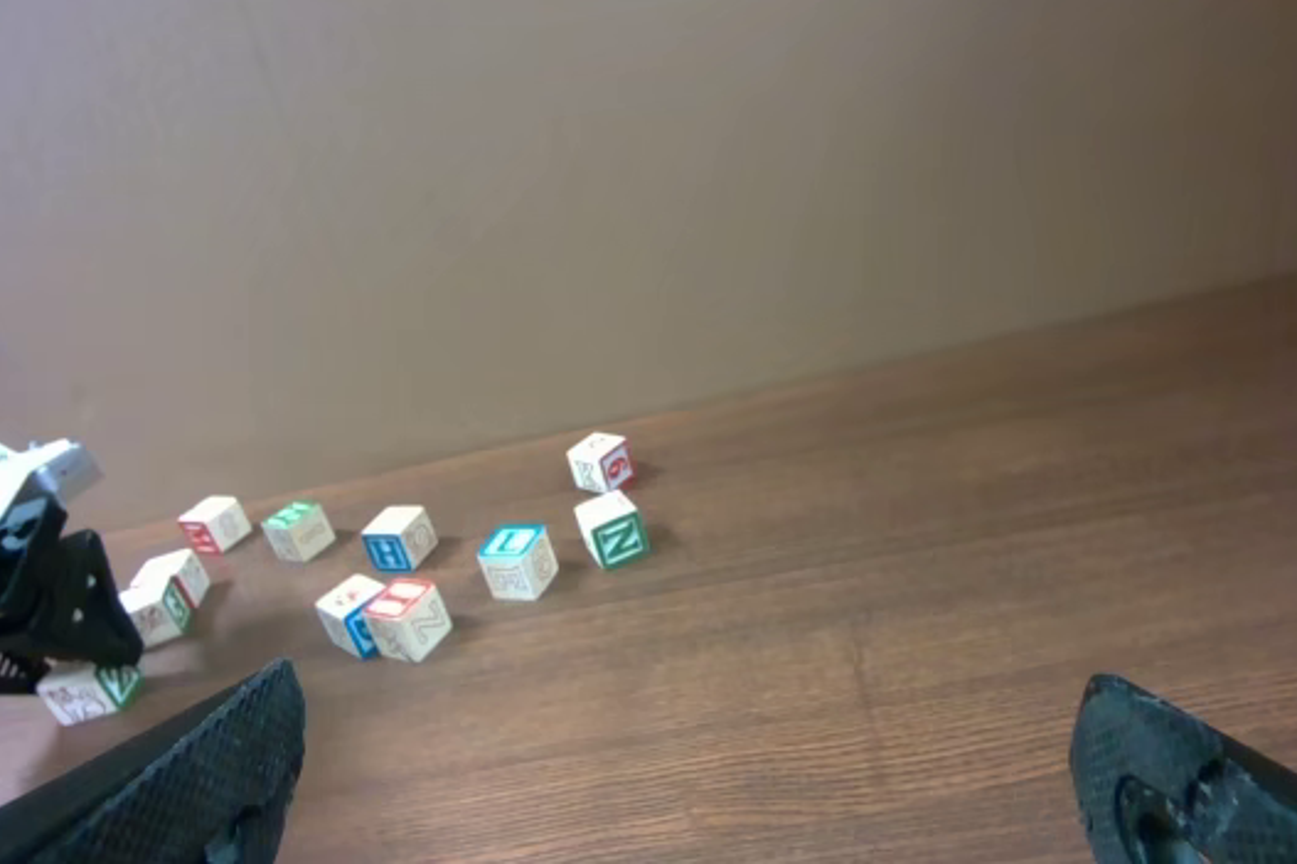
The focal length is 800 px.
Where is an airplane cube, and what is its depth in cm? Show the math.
Position in the image: (518, 564)
Endpoints: (505, 525), (530, 600)
Size in pixels = sqrt((530 - 505)**2 + (600 - 525)**2) = 79 px
Actual size ~ 4.4 cm
Distance = focal length * actual size / size in pixels = 800 * 4.4 / 79 = 44.6 cm
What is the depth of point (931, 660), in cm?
34.2
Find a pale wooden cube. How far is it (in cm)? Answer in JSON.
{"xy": [87, 690], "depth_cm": 42.6}
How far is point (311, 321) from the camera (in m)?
0.609
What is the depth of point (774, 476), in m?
0.508
